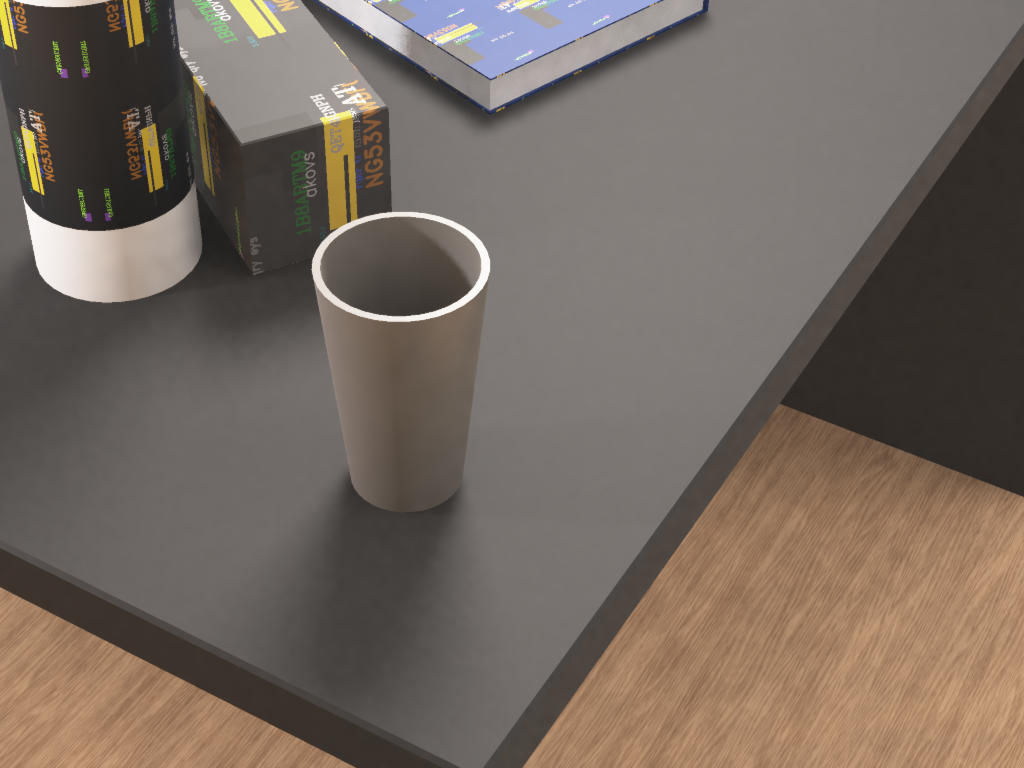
The spot at 0,148: more than 42 cm from the lens or not? Yes or no?
Answer:
yes
Looking at this photo, what's the depth of the cup at 403,358 (cm)?
Answer:
66
Depth reading at the box at 279,127 (cm)?
Answer:
80
For this image, determine the depth of the spot at 111,69. (Unit: cm)
Answer:
74
Depth to the spot at 339,354, please. (Unit: cm)
Answer:
67
Which of these is closer to the viewer: the spot at 401,147 or the spot at 36,142?
Answer:
spot at 36,142
How far does the box at 279,127 sit from the spot at 0,148 (cm)?
Answer:
19
